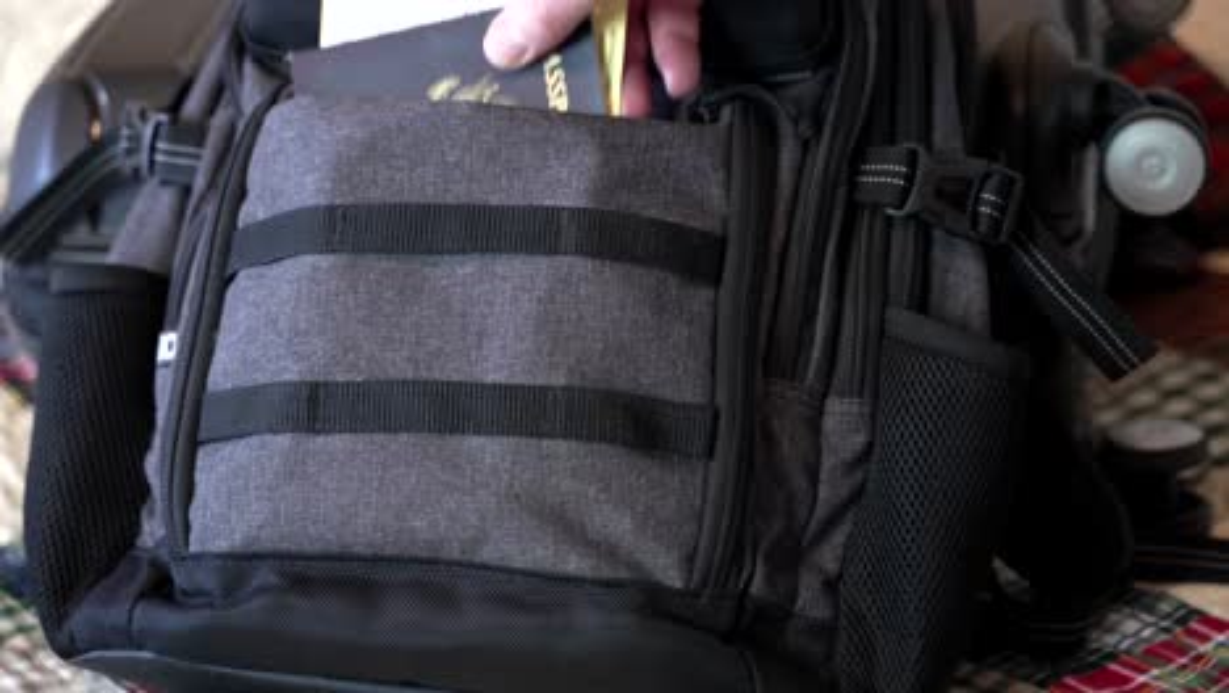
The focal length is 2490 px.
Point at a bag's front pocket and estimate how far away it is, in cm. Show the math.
Position in the image: (468, 339)
Opposite edges: (206, 397), (720, 282)
Span in pixels = sqrt((720 - 206)**2 + (397 - 282)**2) = 527 px
Physical span ~ 22.2 cm
Depth = focal length * physical span / span in pixels = 2490 * 22.2 / 527 = 104.9 cm
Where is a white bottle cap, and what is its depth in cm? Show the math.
Position in the image: (1154, 166)
Opposite edges: (1106, 169), (1206, 161)
Span in pixels = sqrt((1206 - 1106)**2 + (169 - 161)**2) = 100 px
Physical span ~ 4.5 cm
Depth = focal length * physical span / span in pixels = 2490 * 4.5 / 100 = 112.0 cm
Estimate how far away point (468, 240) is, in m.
1.058
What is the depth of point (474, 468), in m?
1.029
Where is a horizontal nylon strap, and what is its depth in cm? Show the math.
Position in the image: (458, 413)
Opposite edges: (206, 402), (715, 423)
Span in pixels = sqrt((715 - 206)**2 + (423 - 402)**2) = 509 px
Physical span ~ 21.2 cm
Depth = focal length * physical span / span in pixels = 2490 * 21.2 / 509 = 103.7 cm
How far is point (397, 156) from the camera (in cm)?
107.2
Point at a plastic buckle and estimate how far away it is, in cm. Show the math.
Position in the image: (962, 195)
Opposite edges: (915, 179), (1017, 213)
Span in pixels = sqrt((1017 - 915)**2 + (213 - 179)**2) = 108 px
Physical span ~ 4.6 cm
Depth = focal length * physical span / span in pixels = 2490 * 4.6 / 108 = 106.1 cm
